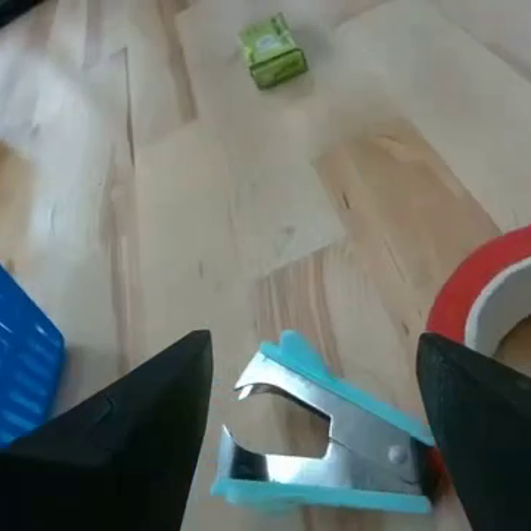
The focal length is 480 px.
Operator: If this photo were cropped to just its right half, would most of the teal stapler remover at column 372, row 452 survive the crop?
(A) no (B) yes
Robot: B
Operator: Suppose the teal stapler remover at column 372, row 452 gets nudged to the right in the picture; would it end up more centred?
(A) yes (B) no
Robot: B
